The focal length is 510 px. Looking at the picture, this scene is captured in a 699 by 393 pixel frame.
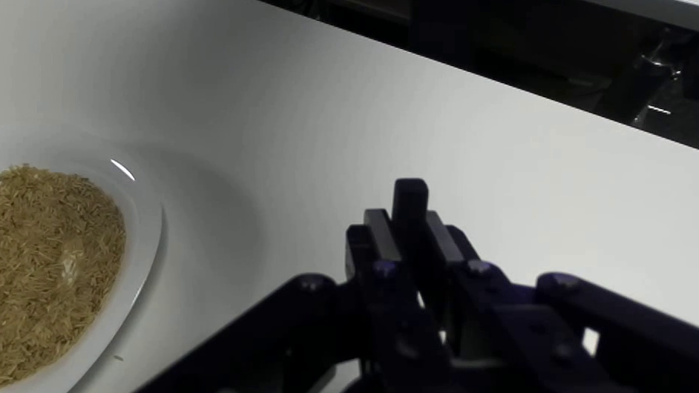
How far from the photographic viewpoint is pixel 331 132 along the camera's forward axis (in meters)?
0.403

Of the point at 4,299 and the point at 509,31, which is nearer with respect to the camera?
the point at 4,299

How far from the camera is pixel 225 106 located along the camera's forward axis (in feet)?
1.371

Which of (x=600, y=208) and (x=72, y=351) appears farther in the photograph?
(x=600, y=208)

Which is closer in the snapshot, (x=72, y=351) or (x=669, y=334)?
(x=669, y=334)

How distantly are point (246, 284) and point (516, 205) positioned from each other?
0.652 feet

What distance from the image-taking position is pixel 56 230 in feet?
1.188

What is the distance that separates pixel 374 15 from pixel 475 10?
277 millimetres

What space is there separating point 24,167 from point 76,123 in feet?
0.194

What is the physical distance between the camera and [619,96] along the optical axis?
560 mm

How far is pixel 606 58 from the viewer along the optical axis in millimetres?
739

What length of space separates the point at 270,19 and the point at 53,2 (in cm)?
22.5

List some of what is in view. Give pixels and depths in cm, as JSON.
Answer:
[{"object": "white bowl", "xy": [148, 219], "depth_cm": 35.6}]

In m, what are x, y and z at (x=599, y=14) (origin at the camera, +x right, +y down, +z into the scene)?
(0.324, -0.237, 0.689)

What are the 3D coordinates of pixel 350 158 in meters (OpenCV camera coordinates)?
(0.000, -0.030, 0.392)

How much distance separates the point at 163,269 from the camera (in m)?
0.358

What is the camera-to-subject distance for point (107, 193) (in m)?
0.367

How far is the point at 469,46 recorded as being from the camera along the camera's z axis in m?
0.660
